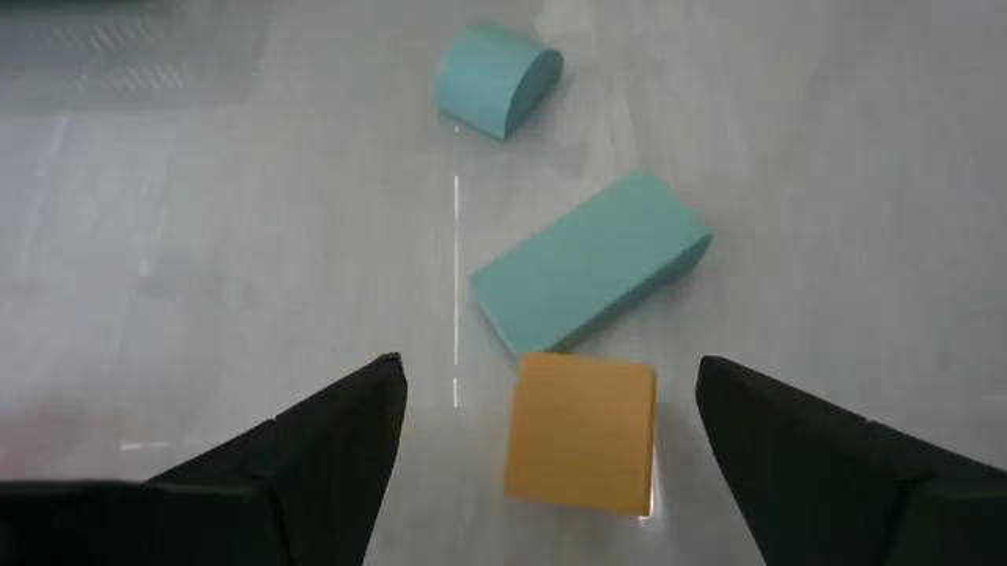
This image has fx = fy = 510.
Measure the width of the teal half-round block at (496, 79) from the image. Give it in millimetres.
To grasp the teal half-round block at (496, 79), the gripper must open about 34 millimetres.
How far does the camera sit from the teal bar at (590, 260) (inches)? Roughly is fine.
The camera sees the teal bar at (590, 260) at a depth of 5 inches.
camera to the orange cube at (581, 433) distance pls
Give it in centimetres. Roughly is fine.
Seen from the camera, the orange cube at (581, 433) lies at a depth of 10 centimetres.
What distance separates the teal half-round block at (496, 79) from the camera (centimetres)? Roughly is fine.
In camera coordinates, the teal half-round block at (496, 79) has a depth of 16 centimetres.
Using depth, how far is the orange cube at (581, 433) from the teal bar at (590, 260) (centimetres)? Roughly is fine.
The straight-line distance between the orange cube at (581, 433) and the teal bar at (590, 260) is 5 centimetres.
